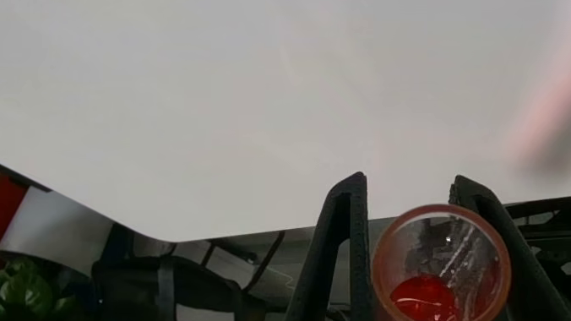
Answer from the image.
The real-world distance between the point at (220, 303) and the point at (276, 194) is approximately 1.85 meters.
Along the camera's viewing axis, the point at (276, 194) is 0.36 meters out.
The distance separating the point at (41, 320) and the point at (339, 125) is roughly 2.01 meters.
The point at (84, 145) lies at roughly 0.38 meters from the camera.
